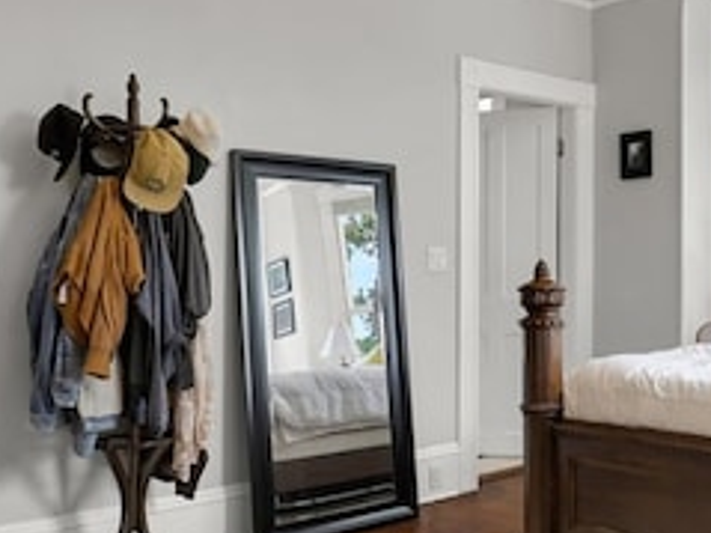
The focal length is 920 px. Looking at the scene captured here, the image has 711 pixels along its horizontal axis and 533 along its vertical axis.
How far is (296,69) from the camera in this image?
4.18 metres

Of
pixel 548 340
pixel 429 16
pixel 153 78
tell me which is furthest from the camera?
pixel 429 16

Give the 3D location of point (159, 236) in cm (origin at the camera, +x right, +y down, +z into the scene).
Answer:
(-65, -10, 346)

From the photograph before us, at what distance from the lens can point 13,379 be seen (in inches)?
139

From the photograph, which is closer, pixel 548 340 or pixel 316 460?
pixel 548 340

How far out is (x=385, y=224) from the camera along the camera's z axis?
174 inches

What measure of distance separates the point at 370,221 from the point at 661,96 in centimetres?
177

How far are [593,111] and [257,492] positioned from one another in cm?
280

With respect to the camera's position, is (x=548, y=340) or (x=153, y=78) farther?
(x=153, y=78)

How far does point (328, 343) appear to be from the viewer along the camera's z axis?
4.21 meters

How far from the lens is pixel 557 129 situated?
520 centimetres

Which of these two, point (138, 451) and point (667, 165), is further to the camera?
point (667, 165)

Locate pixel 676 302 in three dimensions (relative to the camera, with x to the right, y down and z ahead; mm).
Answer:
(1713, 190, 4704)

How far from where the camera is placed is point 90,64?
12.1 ft

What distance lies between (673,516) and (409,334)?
207 cm

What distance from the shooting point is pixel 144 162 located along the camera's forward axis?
3.39 m

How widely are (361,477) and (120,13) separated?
2131 mm

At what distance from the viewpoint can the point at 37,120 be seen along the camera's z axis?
3.57 metres

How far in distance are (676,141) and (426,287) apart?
1550mm

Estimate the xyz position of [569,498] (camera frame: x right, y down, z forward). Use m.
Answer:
(0.70, 0.76, 2.94)

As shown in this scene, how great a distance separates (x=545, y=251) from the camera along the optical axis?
525 cm

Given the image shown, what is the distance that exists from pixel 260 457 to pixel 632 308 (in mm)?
2226

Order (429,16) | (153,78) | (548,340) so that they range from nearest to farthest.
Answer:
(548,340) → (153,78) → (429,16)
